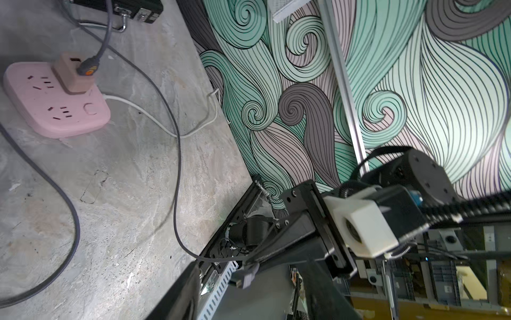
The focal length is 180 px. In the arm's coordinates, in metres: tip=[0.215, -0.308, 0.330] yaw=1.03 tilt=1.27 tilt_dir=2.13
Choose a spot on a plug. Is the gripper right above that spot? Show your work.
Plug: pixel (244, 276)
Going straight down, the gripper lands at: (65, 274)
Offset right in the picture ≈ 0.060 m
Offset up in the picture ≈ -0.005 m
Picture right, in the arm's axes = (cos(yaw), sin(yaw)) = (cos(1.03), sin(1.03)) = (0.515, 0.857)
Picture up, in the arm's axes = (-sin(yaw), cos(yaw)) = (-0.857, 0.515)
Move = offset right * picture right + offset up * picture up = 0.060 * (0.515, 0.857) + (-0.005) * (-0.857, 0.515) = (0.035, 0.049) m
Target = tip + move = (0.215, -0.308) + (0.035, 0.049) = (0.250, -0.259) m
Distance to move = sqrt(0.035^2 + 0.049^2) = 0.060 m
Lined up (within 0.02 m)? 0.060 >= 0.02, so no
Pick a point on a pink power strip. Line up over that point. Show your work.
Pink power strip: pixel (55, 111)
Going straight down, the gripper lands at: (65, 274)
Offset right in the picture ≈ -0.099 m
Offset up in the picture ≈ 0.190 m
Picture right, in the arm's axes = (cos(yaw), sin(yaw)) = (cos(1.03), sin(1.03)) = (0.515, 0.857)
Picture up, in the arm's axes = (-sin(yaw), cos(yaw)) = (-0.857, 0.515)
Move = offset right * picture right + offset up * picture up = -0.099 * (0.515, 0.857) + 0.190 * (-0.857, 0.515) = (-0.214, 0.013) m
Target = tip + move = (0.215, -0.308) + (-0.214, 0.013) = (0.001, -0.295) m
Distance to move = sqrt((-0.214)^2 + 0.013^2) = 0.214 m
Lined up before the move (within 0.02 m)? 0.214 >= 0.02, so no
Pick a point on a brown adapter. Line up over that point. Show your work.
Brown adapter: pixel (72, 73)
Going straight down, the gripper lands at: (65, 274)
Offset right in the picture ≈ -0.106 m, ignoring height (the point only appears right of the landing spot because of the viewpoint)
Offset up in the picture ≈ 0.225 m
Picture right, in the arm's axes = (cos(yaw), sin(yaw)) = (cos(1.03), sin(1.03)) = (0.515, 0.857)
Picture up, in the arm's axes = (-sin(yaw), cos(yaw)) = (-0.857, 0.515)
Move = offset right * picture right + offset up * picture up = -0.106 * (0.515, 0.857) + 0.225 * (-0.857, 0.515) = (-0.247, 0.025) m
Target = tip + move = (0.215, -0.308) + (-0.247, 0.025) = (-0.032, -0.283) m
Distance to move = sqrt((-0.247)^2 + 0.025^2) = 0.248 m
Lined up before the move (within 0.02 m)? 0.248 >= 0.02, so no
